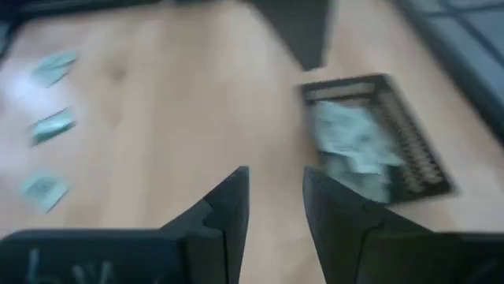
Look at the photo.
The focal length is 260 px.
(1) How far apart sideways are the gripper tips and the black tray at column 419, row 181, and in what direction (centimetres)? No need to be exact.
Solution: 16 to the right
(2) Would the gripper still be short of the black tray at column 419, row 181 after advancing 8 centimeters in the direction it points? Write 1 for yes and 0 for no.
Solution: 1
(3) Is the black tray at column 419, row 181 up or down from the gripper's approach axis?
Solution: down
